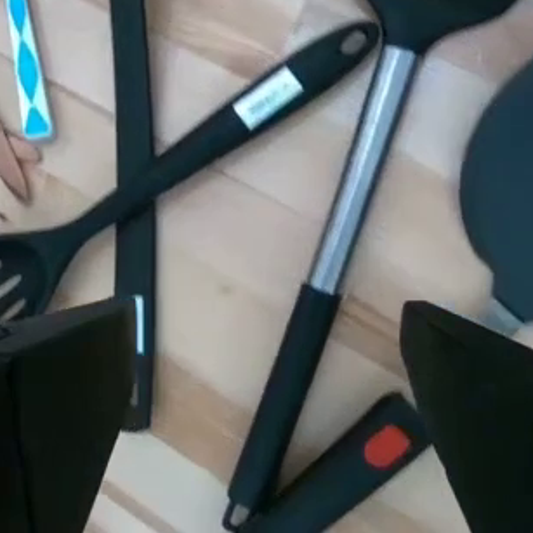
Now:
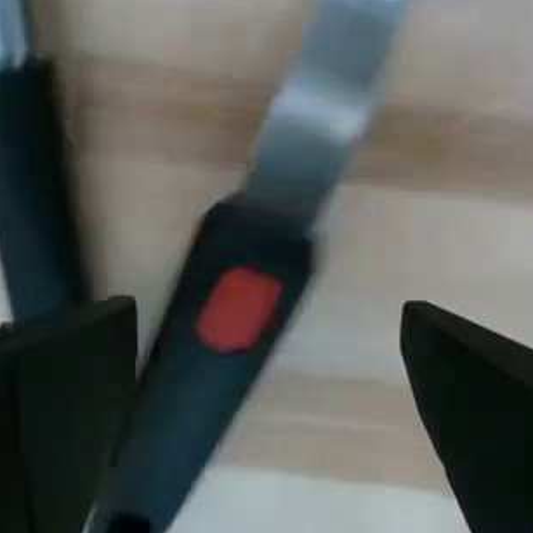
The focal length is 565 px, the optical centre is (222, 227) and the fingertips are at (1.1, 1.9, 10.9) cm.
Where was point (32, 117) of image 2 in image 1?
[323, 315]
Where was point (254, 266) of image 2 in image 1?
[400, 426]
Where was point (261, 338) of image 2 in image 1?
[391, 466]
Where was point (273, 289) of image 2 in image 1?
[405, 442]
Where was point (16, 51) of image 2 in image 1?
[330, 284]
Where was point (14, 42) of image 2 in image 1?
[331, 280]
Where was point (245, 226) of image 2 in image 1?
[403, 405]
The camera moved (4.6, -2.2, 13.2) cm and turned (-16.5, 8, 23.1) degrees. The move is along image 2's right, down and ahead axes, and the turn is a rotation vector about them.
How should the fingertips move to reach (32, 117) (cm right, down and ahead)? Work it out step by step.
Same point in image 1: (323, 315)
Lens distortion: small
Corrected for the turn = (323, 315) rotated by (16.5, -8, -23.1) degrees = (238, 125)
Parallax in x = 238 - 32 = 206 px
Pixels from centre = 238 - 222 = 16 px
Depth = (focal length · move right - pixels from centre · move ahead) / parallax = (565 · 4.6 - 16 · 13.2) / 206 = (2599 - 211.2) / 206 = 2387.8 / 206 = 11.6 cm
Right of the camera = (x - centre x) · depth / focal length = (32 - 222) · 11.6 / 565 = -3.9 cm
Down from the camera = (y - centre y) · depth / focal length = (117 - 227) · 11.6 / 565 = -2.3 cm
From the fingertips = (right, down, depth) - fingertips = (-3.9, -2.3, 11.6) - (1.1, 1.9, 10.9) = (-5.0, -4.2, 0.7) cm
Between the fingers? no
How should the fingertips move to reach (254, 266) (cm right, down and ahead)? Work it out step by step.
Same point in image 1: (400, 426)
Lens distortion: small
Corrected for the turn = (400, 426) rotated by (16.5, -8, -23.1) degrees = (340, 193)
Parallax in x = 340 - 254 = 86 px
Pixels from centre = 340 - 222 = 118 px
Depth = (focal length · move right - pixels from centre · move ahead) / parallax = (565 · 4.6 - 118 · 13.2) / 86 = (2599 - 1557.6) / 86 = 1041.4 / 86 = 12.1 cm
Right of the camera = (x - centre x) · depth / focal length = (254 - 222) · 12.1 / 565 = 0.7 cm
Down from the camera = (y - centre y) · depth / focal length = (266 - 227) · 12.1 / 565 = 0.8 cm
From the fingertips = (right, down, depth) - fingertips = (0.7, 0.8, 12.1) - (1.1, 1.9, 10.9) = (-0.4, -1.1, 1.2) cm
Between the fingers? maybe
